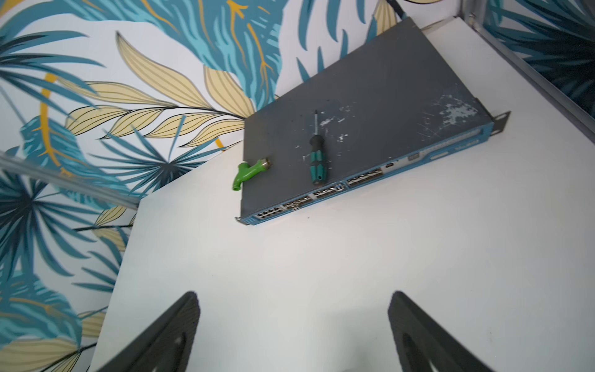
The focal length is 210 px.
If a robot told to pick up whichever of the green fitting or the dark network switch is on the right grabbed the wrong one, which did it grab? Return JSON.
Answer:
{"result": "the green fitting"}
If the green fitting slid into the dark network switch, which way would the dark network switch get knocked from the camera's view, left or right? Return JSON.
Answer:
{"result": "right"}
